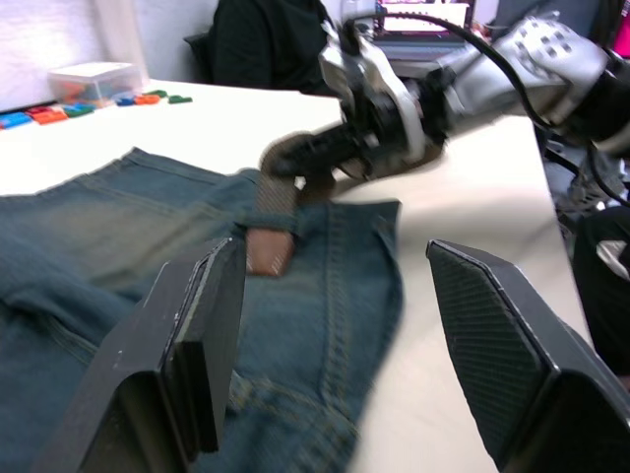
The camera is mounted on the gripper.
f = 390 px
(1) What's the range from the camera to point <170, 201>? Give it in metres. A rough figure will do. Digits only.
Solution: 0.38
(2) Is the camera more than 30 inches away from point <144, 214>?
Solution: no
